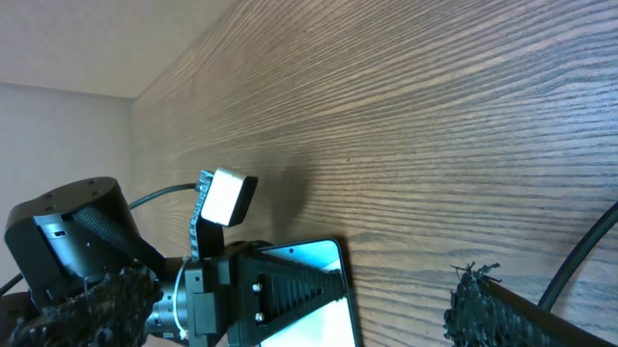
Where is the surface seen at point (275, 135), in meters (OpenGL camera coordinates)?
(-0.031, 0.038, -0.323)

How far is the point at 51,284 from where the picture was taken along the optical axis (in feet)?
0.679

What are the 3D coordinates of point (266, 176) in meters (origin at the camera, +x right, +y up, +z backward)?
(-0.042, -0.005, -0.337)

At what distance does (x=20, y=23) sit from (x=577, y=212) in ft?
2.050

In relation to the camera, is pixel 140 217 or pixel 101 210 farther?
pixel 140 217

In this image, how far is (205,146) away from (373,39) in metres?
0.318

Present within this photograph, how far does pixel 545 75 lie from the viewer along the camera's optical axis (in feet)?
0.485

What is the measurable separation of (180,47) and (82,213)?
1.296ft

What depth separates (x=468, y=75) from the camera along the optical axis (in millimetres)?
175

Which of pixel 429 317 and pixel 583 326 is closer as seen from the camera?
pixel 583 326

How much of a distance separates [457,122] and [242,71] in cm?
26.5

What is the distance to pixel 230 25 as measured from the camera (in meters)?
0.391

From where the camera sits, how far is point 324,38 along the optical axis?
26.2cm

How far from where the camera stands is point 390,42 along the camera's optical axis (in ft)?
0.698

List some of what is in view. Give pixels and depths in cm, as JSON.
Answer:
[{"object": "wall", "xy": [68, 48], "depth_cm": 50.7}, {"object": "phone", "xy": [328, 253], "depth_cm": 25.2}]

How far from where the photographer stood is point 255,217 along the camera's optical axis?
36.0cm

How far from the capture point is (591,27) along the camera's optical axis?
0.443 feet

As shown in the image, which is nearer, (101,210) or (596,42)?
(596,42)
